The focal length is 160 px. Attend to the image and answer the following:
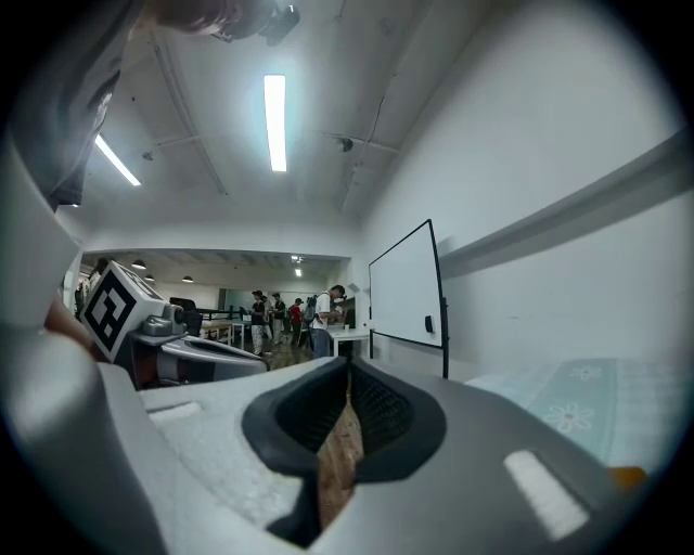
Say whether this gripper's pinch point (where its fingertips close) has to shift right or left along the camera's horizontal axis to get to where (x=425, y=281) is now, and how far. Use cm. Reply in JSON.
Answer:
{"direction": "right", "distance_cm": 58.4}

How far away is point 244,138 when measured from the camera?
166.8cm

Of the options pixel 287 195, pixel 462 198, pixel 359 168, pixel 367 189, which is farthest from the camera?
pixel 287 195

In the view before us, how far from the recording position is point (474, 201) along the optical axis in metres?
0.886

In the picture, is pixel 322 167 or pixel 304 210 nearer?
pixel 322 167

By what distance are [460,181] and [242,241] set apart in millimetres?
3329

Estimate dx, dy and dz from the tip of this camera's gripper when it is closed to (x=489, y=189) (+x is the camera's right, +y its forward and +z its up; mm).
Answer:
(895, 656, 601)

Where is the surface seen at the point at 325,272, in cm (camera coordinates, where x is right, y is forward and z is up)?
(-79.9, 588.7, 13.8)

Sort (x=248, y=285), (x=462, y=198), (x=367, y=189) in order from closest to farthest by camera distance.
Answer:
(x=462, y=198)
(x=367, y=189)
(x=248, y=285)

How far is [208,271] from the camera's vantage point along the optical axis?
486.1 cm

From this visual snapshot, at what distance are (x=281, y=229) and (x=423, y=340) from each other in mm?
2982

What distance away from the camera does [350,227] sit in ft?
11.133

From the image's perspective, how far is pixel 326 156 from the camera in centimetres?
212.6

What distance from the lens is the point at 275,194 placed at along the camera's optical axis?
2.970 m

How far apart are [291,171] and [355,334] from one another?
2.864m

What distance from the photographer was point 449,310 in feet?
4.147

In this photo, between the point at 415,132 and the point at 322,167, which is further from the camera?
the point at 322,167

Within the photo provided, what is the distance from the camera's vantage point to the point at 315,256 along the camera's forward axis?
3.193 m

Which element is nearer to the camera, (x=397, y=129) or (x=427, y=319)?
(x=427, y=319)

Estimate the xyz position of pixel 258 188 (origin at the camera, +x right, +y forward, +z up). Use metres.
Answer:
(-1.731, 2.724, 1.718)

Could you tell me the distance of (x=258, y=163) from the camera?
7.074 feet

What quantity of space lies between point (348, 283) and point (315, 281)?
2.724m

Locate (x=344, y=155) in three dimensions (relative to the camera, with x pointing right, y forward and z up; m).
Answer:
(-0.053, 2.099, 1.790)

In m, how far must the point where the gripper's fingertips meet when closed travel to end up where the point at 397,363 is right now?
2.244

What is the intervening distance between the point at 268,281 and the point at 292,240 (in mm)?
2998

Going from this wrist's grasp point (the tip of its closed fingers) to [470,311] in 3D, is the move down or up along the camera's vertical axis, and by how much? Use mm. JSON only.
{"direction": "down", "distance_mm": 214}

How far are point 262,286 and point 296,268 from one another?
1.331 meters
